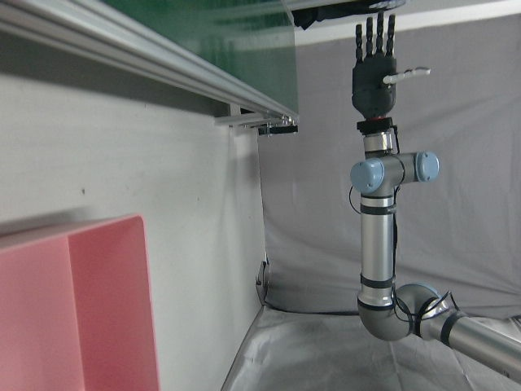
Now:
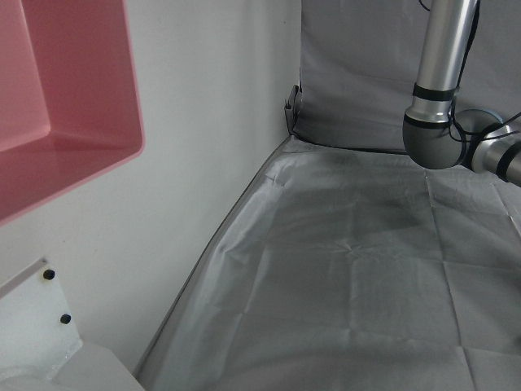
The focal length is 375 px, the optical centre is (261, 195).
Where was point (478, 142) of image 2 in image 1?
[421, 315]
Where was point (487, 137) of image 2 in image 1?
[427, 309]
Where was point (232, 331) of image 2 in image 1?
out of view
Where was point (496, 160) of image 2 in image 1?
[438, 330]
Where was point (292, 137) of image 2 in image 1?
[265, 308]
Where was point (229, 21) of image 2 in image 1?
[209, 240]
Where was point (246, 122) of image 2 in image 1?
[225, 313]
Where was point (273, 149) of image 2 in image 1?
[248, 325]
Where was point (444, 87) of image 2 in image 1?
[383, 278]
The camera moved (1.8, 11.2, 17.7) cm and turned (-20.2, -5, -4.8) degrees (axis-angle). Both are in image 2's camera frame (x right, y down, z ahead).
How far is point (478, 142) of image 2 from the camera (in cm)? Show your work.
Match in image 1: (421, 315)
Lens distortion: small
With the camera's turn undone = (421, 315) rotated by (20.2, 5, 4.8) degrees = (446, 195)
Disparity in y = 195 - 142 = 53 px
Pixels from centre = 195 - 195 = 0 px
Depth = (focal length * move down - pixels from centre * move ahead) / disparity = (375 * 11.2 - 0 * 17.7) / 53 = (4200 - 0) / 53 = 4200 / 53 = 79.2 cm
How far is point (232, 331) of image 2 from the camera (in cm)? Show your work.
Match in image 1: out of view, so can't triangulate
Depth by eye ≈ 63.6 cm
